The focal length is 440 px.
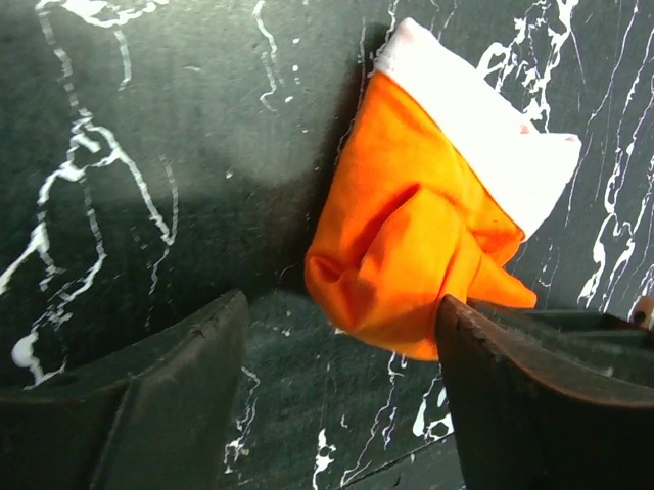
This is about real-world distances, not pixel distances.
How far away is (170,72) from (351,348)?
0.419 feet

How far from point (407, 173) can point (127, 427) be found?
0.102 metres

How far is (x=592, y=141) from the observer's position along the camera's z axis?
237 mm

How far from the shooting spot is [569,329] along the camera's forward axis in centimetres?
18.3

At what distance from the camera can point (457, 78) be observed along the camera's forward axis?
5.60 inches

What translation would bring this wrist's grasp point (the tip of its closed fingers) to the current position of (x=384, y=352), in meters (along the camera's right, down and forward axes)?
(0.023, 0.031, 0.055)

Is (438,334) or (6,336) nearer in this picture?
(6,336)

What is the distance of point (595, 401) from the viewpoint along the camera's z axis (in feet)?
0.185

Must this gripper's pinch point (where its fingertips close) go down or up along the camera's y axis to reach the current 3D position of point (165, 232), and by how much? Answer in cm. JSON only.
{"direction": "up", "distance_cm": 2.3}

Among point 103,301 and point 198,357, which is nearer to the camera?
point 198,357

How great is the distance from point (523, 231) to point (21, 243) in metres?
0.165

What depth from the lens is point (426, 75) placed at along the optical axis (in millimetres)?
138

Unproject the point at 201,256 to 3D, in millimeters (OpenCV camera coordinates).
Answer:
(-39, 4, 140)

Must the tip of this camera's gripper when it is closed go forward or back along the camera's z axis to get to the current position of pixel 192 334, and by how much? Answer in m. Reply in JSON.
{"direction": "back", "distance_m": 0.044}

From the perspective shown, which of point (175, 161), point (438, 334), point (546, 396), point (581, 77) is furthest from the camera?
point (581, 77)

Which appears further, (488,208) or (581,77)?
(581,77)

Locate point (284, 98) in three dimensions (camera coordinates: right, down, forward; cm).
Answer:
(-1.3, -4.5, 13.6)

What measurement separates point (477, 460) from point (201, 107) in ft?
0.382

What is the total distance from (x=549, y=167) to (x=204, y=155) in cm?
12.8

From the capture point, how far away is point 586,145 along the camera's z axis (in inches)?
9.26

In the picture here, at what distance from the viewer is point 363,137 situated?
139 mm

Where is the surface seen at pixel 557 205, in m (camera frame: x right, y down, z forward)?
(0.128, -0.022, 0.240)

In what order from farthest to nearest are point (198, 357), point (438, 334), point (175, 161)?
point (438, 334) → point (175, 161) → point (198, 357)

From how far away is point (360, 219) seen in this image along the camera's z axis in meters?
0.137

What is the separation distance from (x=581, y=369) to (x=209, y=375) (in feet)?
0.282

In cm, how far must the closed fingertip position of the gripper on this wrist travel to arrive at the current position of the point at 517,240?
7.8

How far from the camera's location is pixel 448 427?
0.863 feet
